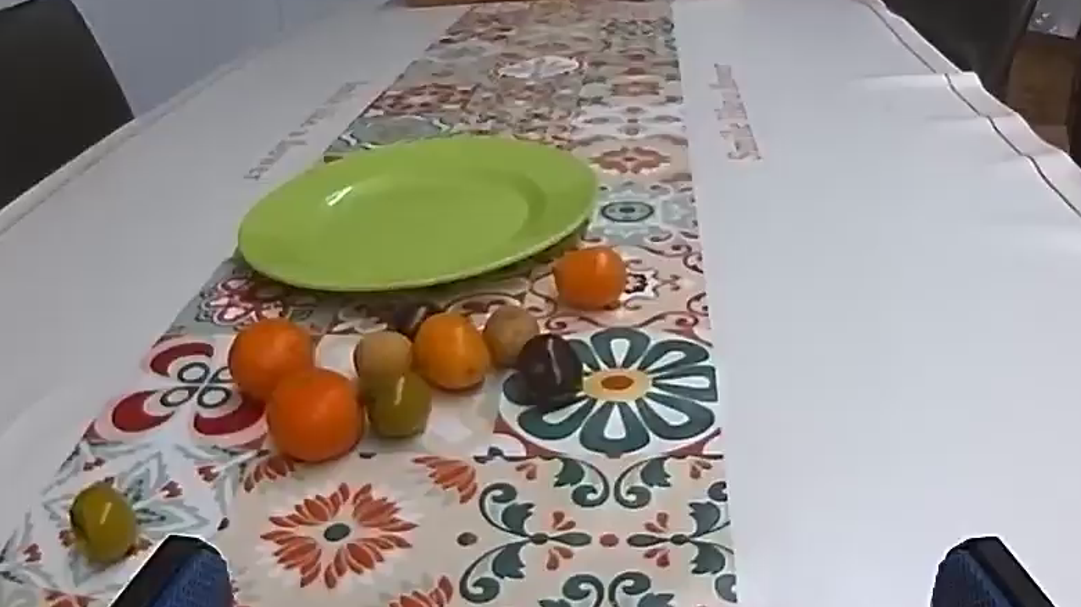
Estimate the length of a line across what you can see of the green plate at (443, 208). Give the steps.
Real size ~ 22.1 cm
Opposite edges: (239, 239), (596, 188)
Size in pixels = sqrt((596 - 239)**2 + (239 - 188)**2) = 361 px
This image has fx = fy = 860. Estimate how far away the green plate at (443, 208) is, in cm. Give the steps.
Distance = focal length * real size / size in pixels = 860 * 22.1 / 361 = 52.6 cm
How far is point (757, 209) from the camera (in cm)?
52.5
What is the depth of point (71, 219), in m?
0.602
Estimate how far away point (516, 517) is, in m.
0.302
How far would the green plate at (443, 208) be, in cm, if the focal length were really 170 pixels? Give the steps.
Distance = focal length * real size / size in pixels = 170 * 22.1 / 361 = 10.4 cm
